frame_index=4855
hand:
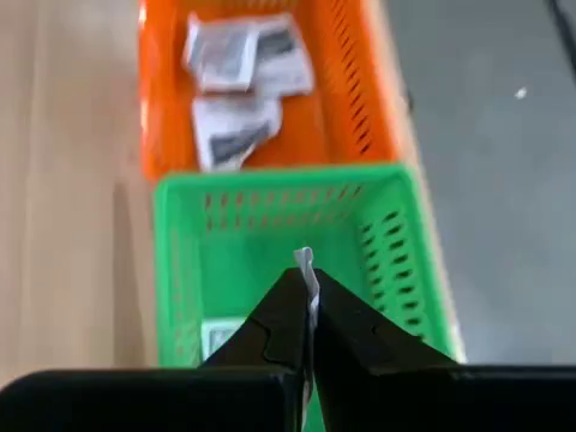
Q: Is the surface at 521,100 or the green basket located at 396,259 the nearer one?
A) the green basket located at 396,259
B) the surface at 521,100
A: A
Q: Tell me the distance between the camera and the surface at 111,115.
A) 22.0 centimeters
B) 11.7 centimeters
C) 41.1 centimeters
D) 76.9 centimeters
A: A
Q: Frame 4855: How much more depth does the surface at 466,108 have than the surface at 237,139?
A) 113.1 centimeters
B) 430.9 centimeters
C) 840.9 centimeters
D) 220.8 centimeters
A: A
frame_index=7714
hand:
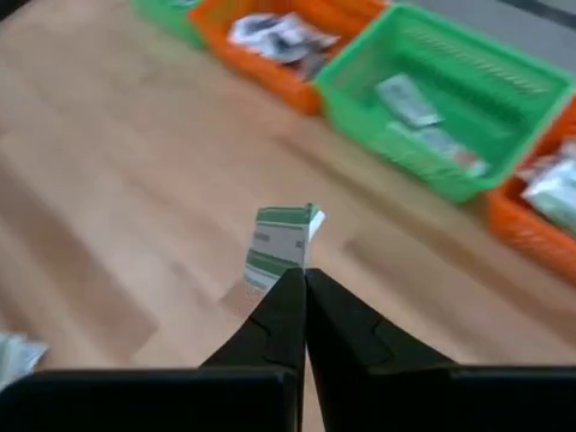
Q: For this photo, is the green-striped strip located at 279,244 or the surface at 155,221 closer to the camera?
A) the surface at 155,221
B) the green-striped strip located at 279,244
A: B
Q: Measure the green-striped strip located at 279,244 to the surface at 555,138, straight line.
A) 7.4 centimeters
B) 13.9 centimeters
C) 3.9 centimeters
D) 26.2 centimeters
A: D
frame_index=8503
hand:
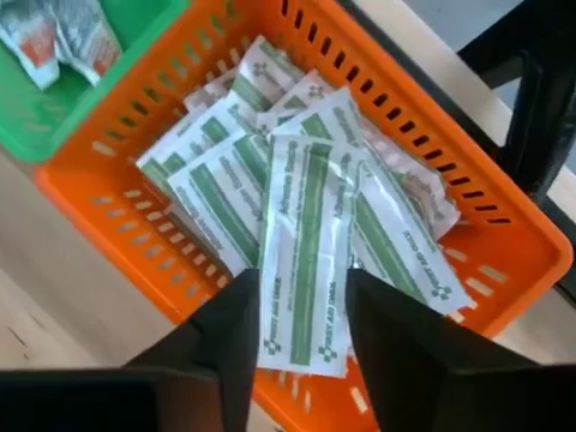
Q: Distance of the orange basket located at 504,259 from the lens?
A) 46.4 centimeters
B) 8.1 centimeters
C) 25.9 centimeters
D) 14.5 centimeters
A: D
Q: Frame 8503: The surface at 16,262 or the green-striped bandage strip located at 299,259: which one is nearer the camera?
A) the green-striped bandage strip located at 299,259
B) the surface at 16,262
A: A
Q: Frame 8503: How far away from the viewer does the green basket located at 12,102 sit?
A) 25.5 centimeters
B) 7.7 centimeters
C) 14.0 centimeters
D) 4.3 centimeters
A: C
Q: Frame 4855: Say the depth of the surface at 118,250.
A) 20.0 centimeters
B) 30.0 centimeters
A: A
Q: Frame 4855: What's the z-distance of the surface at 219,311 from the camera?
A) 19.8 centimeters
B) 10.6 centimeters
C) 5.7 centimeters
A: A
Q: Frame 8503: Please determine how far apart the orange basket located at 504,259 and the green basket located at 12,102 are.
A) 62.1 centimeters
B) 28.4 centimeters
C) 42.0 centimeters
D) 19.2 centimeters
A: D
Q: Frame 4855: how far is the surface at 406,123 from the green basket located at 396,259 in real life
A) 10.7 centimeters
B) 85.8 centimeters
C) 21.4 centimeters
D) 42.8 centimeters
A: A
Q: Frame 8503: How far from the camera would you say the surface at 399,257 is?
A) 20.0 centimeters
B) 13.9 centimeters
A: B
